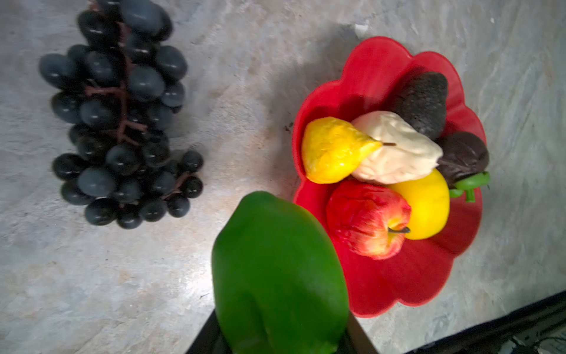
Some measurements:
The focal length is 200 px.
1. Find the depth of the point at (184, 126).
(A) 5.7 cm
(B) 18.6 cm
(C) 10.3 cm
(B)
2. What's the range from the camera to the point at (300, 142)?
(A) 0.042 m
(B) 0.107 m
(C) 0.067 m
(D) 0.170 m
(D)
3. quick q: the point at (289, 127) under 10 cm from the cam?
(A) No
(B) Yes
(A)
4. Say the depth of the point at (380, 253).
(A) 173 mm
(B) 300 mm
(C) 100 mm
(A)
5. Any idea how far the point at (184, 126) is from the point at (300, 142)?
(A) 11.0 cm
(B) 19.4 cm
(A)
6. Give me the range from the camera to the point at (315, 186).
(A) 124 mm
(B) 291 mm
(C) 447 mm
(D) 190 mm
(D)
